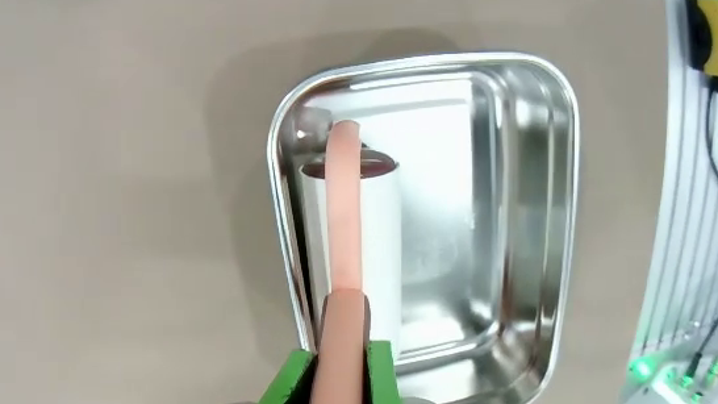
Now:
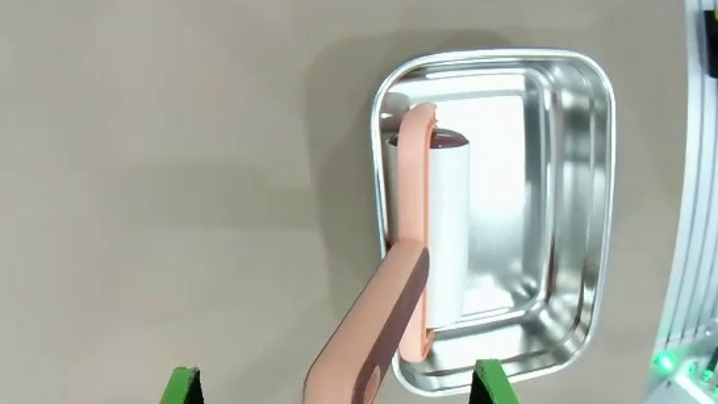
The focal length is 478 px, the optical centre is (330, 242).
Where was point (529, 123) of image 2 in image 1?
[477, 134]
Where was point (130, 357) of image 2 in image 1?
[55, 394]
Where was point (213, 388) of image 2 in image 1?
out of view
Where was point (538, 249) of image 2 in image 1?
[489, 276]
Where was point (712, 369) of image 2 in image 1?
[691, 374]
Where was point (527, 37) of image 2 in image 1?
[475, 33]
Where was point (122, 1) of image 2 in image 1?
[11, 19]
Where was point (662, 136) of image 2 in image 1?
[637, 142]
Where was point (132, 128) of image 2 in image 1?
[28, 158]
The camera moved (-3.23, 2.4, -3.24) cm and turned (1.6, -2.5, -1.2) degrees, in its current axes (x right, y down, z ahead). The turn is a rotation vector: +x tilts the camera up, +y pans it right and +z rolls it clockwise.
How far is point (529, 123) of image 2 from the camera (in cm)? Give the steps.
Same point in image 1: (477, 134)
Lens distortion: too large to triangulate
Estimated depth ~ 26.1 cm
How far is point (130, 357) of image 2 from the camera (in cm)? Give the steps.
Same point in image 1: (55, 394)
Lens distortion: too large to triangulate
Estimated depth ~ 30.3 cm
